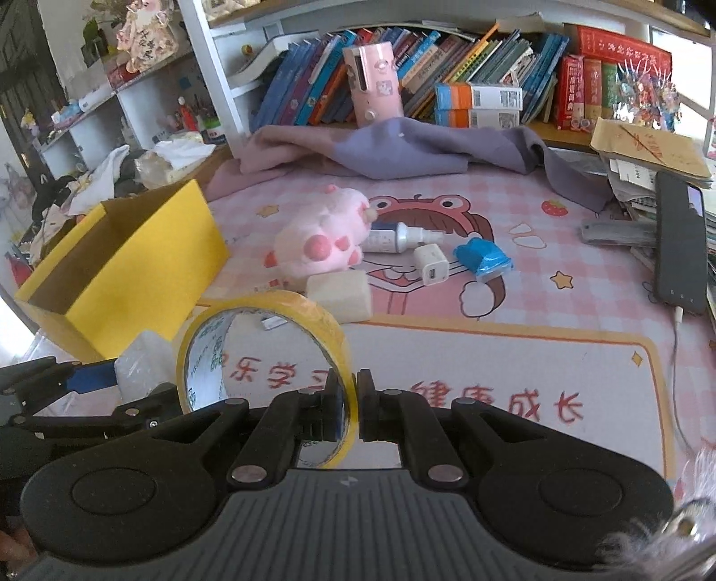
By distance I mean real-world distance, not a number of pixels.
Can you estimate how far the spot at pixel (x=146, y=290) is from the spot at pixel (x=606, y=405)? 16.7 in
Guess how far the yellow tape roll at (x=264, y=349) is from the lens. 11.8 in
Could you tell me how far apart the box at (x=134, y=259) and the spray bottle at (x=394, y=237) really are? 10.3 in
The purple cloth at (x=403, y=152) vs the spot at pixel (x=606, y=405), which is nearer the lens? The spot at pixel (x=606, y=405)
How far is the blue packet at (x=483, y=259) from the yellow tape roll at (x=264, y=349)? 8.7 in
